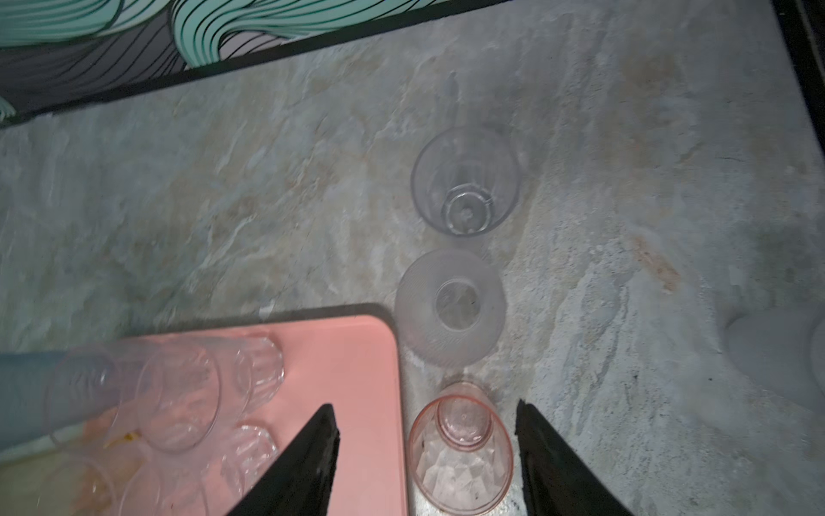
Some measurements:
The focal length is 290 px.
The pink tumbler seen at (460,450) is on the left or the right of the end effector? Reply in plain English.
For alignment with the pink tumbler seen at (460,450), the direction of travel is right.

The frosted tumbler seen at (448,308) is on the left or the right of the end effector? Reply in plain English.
For alignment with the frosted tumbler seen at (448,308), the direction of travel is right.

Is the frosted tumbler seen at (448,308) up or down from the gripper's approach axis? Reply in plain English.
For pointing at the frosted tumbler seen at (448,308), the required vertical shift in the tool frame is down.

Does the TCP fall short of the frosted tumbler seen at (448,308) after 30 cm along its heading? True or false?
False

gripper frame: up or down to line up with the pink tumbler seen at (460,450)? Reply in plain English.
In the gripper frame, pointing straight at the pink tumbler seen at (460,450) requires the gripper to move down.

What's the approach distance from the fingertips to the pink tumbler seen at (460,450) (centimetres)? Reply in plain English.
The forward distance from the fingertips along the approach axis to the pink tumbler seen at (460,450) is 7.0 cm.

